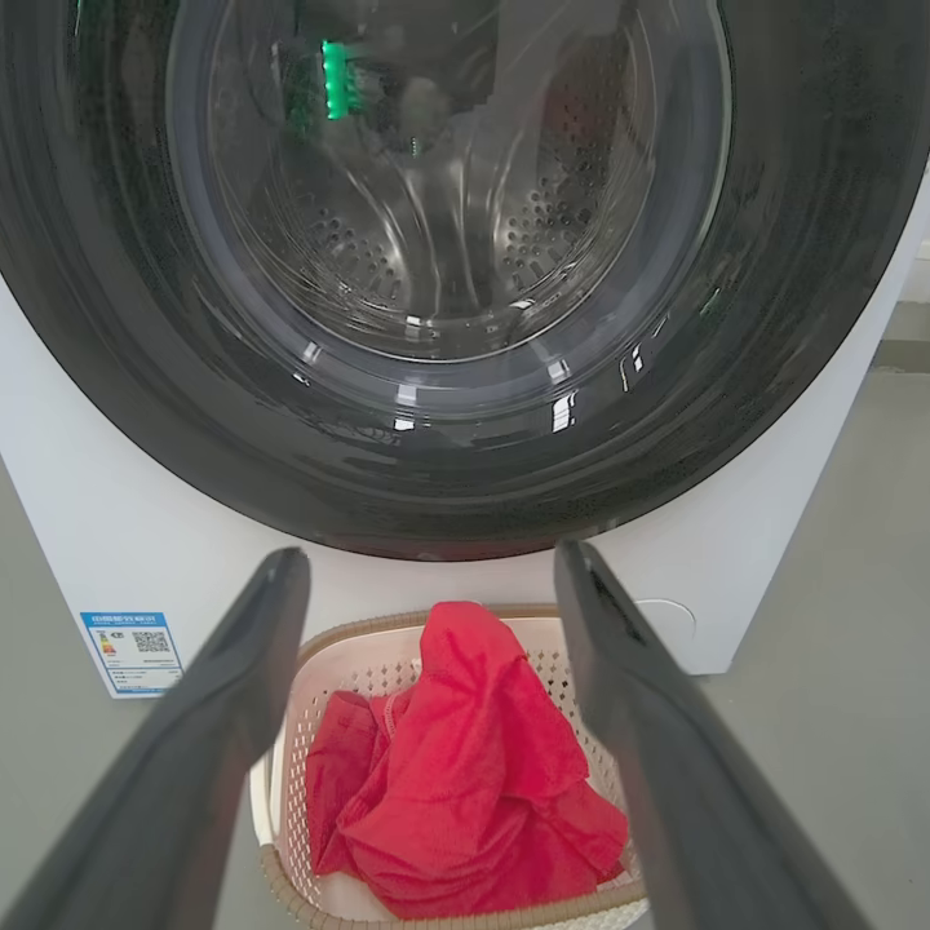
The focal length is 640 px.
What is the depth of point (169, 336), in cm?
36.0
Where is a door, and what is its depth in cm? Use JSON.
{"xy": [439, 257], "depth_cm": 38.2}
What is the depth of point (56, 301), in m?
0.331
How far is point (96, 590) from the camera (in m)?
0.480
